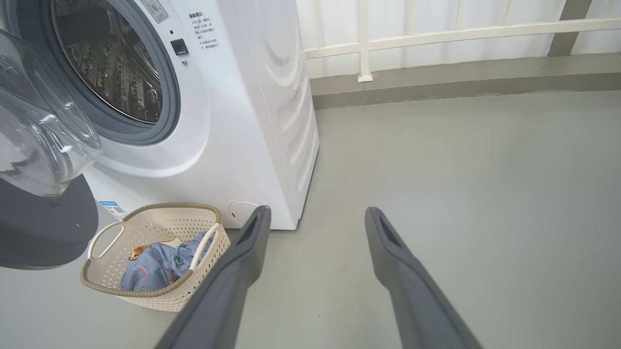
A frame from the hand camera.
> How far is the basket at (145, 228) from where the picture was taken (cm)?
61.6
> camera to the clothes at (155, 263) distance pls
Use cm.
50.5
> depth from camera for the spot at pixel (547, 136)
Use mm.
731
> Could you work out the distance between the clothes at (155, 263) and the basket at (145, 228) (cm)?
15.5
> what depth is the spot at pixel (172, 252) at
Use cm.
49.5
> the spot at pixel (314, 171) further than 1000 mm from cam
No.
